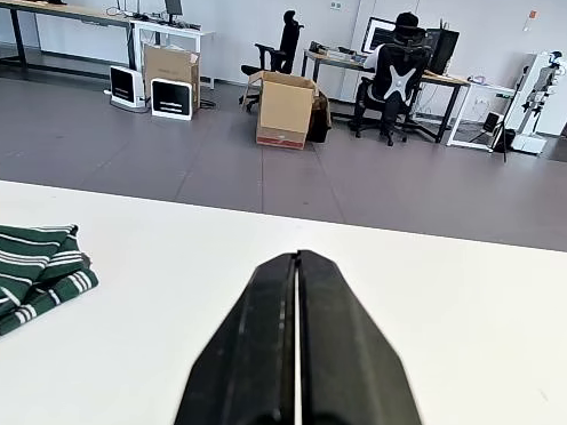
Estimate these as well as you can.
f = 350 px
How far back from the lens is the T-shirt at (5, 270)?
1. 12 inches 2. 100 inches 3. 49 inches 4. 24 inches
1

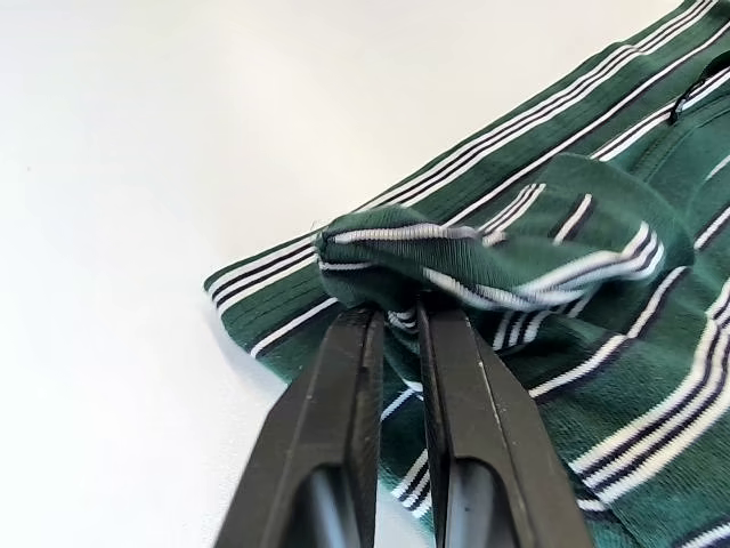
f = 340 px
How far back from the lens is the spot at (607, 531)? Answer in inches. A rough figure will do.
3 inches

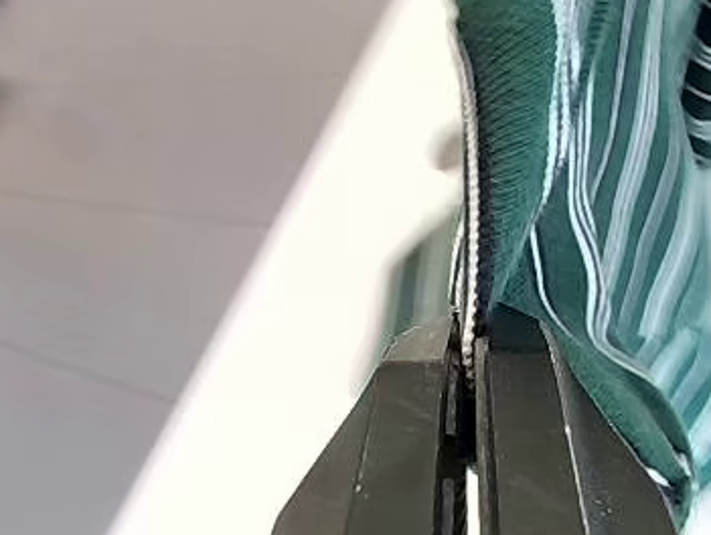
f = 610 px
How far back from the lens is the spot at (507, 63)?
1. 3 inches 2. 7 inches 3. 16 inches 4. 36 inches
1

